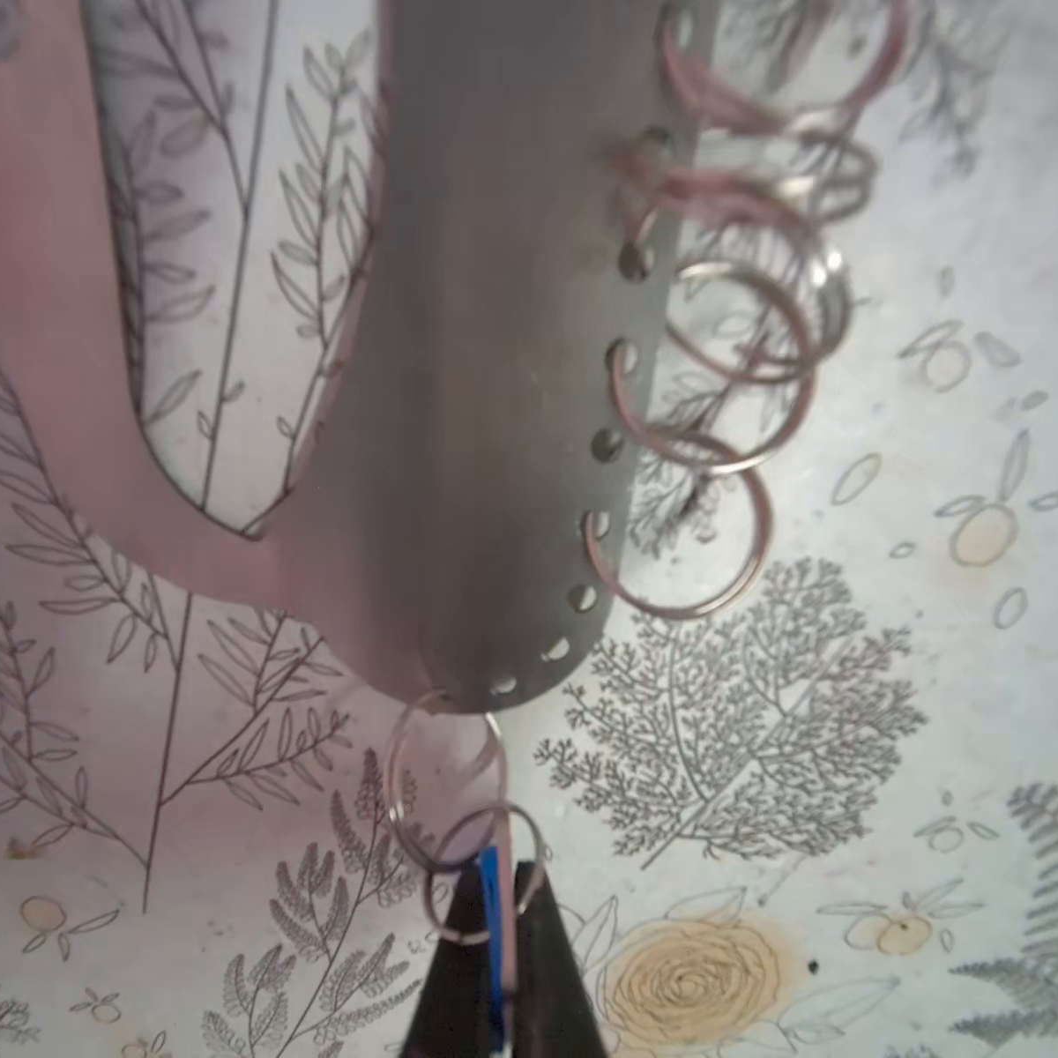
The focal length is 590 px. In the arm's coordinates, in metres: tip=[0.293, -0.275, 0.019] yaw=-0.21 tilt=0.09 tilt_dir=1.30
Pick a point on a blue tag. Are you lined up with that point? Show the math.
Blue tag: at (487, 857)
Where the gripper would land: (500, 836)
Error right in the image ≈ -0.002 m
Error up in the image ≈ 0.009 m (as if seen from straight overhead; perspective puts the point's pixel below the landing spot)
Image right, in the arm's axes = (cos(yaw), sin(yaw)) = (cos(-0.21), sin(-0.21)) = (0.978, -0.208)
Image up, in the arm's axes = (-sin(yaw), cos(yaw)) = (0.208, 0.978)
Move = error right × image right + error up × image up = -0.002 × (0.978, -0.208) + 0.009 × (0.208, 0.978) = (0.000, 0.009) m
New position = tip + move = (0.293, -0.275) + (0.000, 0.009) = (0.293, -0.266) m
Distance to move = √(0.000² + 0.009²) = 0.009 m
Lined up (within 0.02 m)? 0.009 < 0.02, so yes
